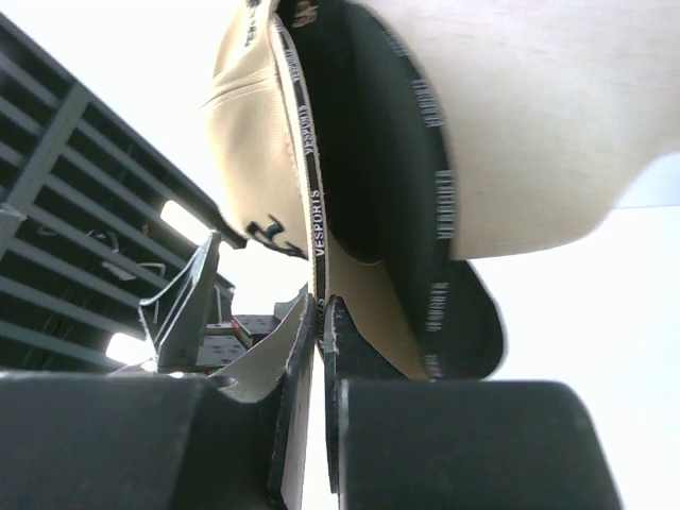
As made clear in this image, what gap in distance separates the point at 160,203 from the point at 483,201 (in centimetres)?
231.8

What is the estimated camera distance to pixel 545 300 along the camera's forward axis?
2.412 feet

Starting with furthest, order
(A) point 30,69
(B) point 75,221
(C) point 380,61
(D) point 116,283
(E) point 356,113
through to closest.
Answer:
1. (D) point 116,283
2. (B) point 75,221
3. (A) point 30,69
4. (E) point 356,113
5. (C) point 380,61

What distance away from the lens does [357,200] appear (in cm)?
18.4

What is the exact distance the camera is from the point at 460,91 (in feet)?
0.54

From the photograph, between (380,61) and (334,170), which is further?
(334,170)

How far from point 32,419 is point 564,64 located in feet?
0.63

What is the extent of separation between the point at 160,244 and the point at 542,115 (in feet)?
7.63

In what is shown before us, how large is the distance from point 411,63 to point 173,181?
2395 millimetres

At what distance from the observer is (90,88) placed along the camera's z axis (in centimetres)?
71.9

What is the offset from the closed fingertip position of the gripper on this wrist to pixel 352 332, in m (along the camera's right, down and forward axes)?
(0.009, 0.002, -0.040)

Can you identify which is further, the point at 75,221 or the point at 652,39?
the point at 75,221

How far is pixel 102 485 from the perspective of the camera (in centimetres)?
2.9

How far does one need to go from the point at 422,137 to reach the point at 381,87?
3.6 cm

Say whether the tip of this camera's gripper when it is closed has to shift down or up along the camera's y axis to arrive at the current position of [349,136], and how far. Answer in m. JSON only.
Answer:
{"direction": "up", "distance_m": 0.069}

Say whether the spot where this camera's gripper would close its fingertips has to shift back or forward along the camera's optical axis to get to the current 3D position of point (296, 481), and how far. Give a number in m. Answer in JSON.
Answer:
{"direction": "back", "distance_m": 0.081}

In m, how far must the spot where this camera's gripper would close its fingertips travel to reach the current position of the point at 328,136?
0.08

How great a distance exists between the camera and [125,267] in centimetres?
205.7

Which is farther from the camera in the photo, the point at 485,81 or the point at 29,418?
the point at 485,81

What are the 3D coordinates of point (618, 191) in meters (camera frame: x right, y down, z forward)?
(0.109, -0.027, 0.162)

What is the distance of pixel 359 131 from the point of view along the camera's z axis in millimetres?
171

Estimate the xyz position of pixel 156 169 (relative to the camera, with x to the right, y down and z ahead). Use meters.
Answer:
(-0.972, -0.486, 2.192)

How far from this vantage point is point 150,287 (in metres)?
2.19

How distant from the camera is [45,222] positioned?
5.548 ft

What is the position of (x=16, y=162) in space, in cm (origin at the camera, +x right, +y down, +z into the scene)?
(-124.3, -38.1, 157.9)

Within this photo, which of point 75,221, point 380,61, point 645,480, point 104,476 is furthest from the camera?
point 75,221

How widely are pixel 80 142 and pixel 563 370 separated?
6.549ft
